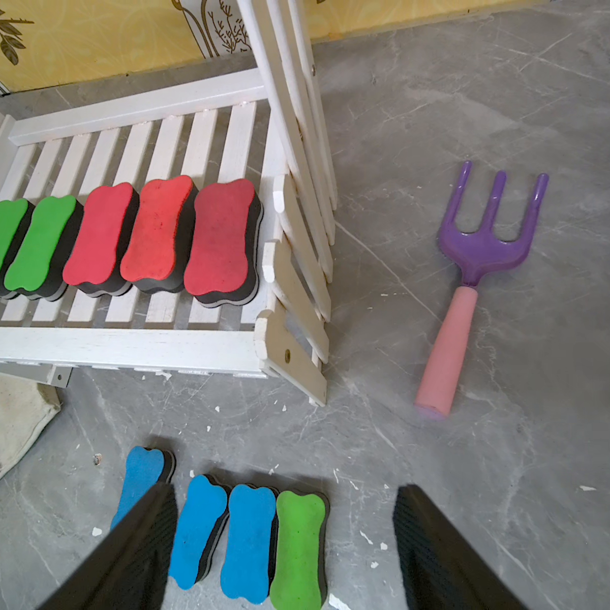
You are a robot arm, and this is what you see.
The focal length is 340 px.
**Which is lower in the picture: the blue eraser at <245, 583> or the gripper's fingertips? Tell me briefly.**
In the picture, the blue eraser at <245, 583> appears lower than the gripper's fingertips.

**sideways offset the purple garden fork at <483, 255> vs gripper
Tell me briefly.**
Roughly 6.9 inches to the right.

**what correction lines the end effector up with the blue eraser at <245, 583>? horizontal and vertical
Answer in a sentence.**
The offset is 1.0 inches to the left and 7.6 inches down.

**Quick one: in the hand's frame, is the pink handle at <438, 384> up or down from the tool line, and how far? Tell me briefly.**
Move 3.0 inches down.

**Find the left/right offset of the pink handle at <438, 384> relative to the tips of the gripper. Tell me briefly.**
From here, 4.7 inches to the right.

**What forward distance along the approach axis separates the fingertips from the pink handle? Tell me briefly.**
Close to 5.8 inches.

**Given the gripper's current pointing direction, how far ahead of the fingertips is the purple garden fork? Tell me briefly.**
Around 8.8 inches to go.

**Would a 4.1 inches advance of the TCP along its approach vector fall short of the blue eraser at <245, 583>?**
No.

